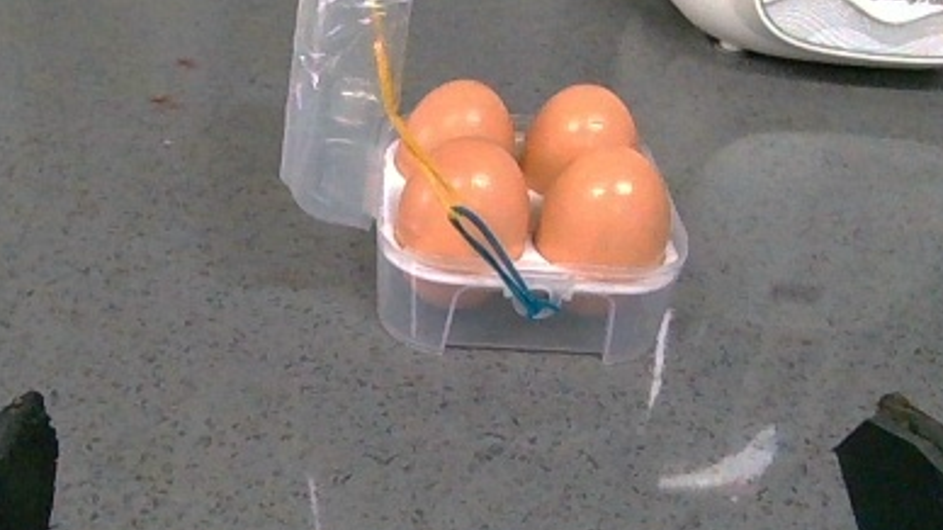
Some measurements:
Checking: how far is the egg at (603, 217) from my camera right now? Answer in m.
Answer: about 0.300 metres
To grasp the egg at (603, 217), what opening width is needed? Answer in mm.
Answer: about 39 millimetres
